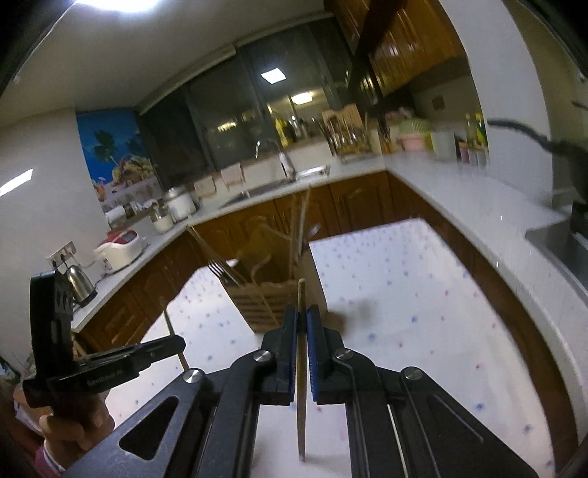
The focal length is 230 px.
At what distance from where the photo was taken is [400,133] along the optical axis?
1.353 metres

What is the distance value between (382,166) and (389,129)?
0.439 metres

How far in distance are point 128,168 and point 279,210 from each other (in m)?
1.641

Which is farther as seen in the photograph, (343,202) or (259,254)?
(343,202)

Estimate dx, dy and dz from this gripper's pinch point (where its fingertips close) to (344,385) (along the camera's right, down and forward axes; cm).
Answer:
(1.4, 0.9, -6.3)

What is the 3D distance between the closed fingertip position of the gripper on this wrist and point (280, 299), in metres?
0.211

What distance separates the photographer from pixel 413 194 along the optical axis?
771mm

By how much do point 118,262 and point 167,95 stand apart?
5.933ft

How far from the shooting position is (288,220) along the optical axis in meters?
1.402

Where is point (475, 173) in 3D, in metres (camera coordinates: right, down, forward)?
(0.664, -0.297, 0.619)

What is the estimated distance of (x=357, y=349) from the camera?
0.303 m

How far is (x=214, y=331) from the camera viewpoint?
1.452ft

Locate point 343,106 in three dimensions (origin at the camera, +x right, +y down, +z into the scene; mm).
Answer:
(365, -1211, 1567)

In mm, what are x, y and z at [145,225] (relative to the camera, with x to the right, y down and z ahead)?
(-1326, -236, 1625)

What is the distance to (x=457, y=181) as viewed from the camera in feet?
1.995

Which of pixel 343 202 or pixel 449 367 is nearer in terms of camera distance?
pixel 449 367

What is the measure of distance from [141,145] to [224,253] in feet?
5.304

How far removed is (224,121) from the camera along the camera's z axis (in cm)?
176.2

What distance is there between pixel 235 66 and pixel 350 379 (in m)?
2.319

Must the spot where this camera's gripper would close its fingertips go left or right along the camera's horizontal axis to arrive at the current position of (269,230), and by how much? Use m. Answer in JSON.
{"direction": "left", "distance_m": 0.048}

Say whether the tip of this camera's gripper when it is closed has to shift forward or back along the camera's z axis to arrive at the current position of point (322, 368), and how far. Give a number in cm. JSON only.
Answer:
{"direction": "back", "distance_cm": 5.5}

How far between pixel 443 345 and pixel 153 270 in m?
1.403

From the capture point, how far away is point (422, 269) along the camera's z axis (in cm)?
39.7

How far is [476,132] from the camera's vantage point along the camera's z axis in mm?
699

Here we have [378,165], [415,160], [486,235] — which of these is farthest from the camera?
[378,165]

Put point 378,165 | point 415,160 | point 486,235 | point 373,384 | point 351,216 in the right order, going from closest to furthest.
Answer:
point 373,384 < point 486,235 < point 415,160 < point 378,165 < point 351,216

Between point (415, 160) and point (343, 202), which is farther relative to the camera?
point (343, 202)
